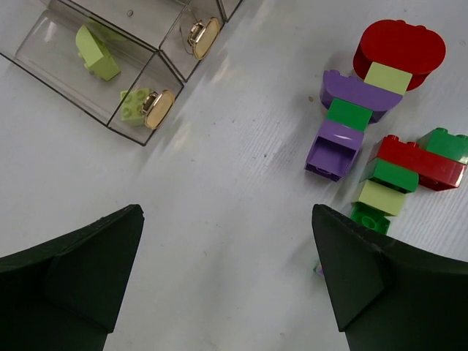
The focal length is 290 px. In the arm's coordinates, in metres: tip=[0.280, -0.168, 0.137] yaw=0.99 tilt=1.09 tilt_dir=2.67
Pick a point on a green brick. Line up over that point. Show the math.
Green brick: at (346, 113)
Spot straight below the gripper: (257, 220)
Error right in the picture ~ 0.079 m
Error up in the picture ~ 0.080 m
Picture right, in the arm's axes = (cos(yaw), sin(yaw)) = (cos(0.99), sin(0.99)) = (0.549, 0.836)
Picture up, in the arm's axes = (-sin(yaw), cos(yaw)) = (-0.836, 0.549)
Move = error right * picture right + error up * picture up = 0.079 * (0.549, 0.836) + 0.080 * (-0.836, 0.549) = (-0.024, 0.110) m
New position = tip + move = (0.280, -0.168) + (-0.024, 0.110) = (0.256, -0.058) m
Length of the move = sqrt((-0.024)**2 + 0.110**2) = 0.113 m
Lined up already (within 0.02 m)? 0.113 >= 0.02, so no
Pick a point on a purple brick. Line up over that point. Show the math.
Purple brick: at (337, 144)
Spot straight below the gripper: (257, 220)
Error right in the picture ~ 0.068 m
Error up in the picture ~ 0.052 m
Picture right, in the arm's axes = (cos(yaw), sin(yaw)) = (cos(0.99), sin(0.99)) = (0.549, 0.836)
Picture up, in the arm's axes = (-sin(yaw), cos(yaw)) = (-0.836, 0.549)
Move = error right * picture right + error up * picture up = 0.068 * (0.549, 0.836) + 0.052 * (-0.836, 0.549) = (-0.006, 0.085) m
New position = tip + move = (0.280, -0.168) + (-0.006, 0.085) = (0.274, -0.083) m
Length of the move = sqrt((-0.006)**2 + 0.085**2) = 0.085 m
Lined up already (within 0.02 m)? 0.085 >= 0.02, so no
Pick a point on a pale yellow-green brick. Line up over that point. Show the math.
Pale yellow-green brick: at (392, 80)
Spot straight below the gripper: (257, 220)
Error right in the picture ~ 0.114 m
Error up in the picture ~ 0.105 m
Picture right, in the arm's axes = (cos(yaw), sin(yaw)) = (cos(0.99), sin(0.99)) = (0.549, 0.836)
Picture up, in the arm's axes = (-sin(yaw), cos(yaw)) = (-0.836, 0.549)
Move = error right * picture right + error up * picture up = 0.114 * (0.549, 0.836) + 0.105 * (-0.836, 0.549) = (-0.025, 0.153) m
New position = tip + move = (0.280, -0.168) + (-0.025, 0.153) = (0.255, -0.015) m
Length of the move = sqrt((-0.025)**2 + 0.153**2) = 0.155 m
Lined up already (within 0.02 m)? 0.155 >= 0.02, so no
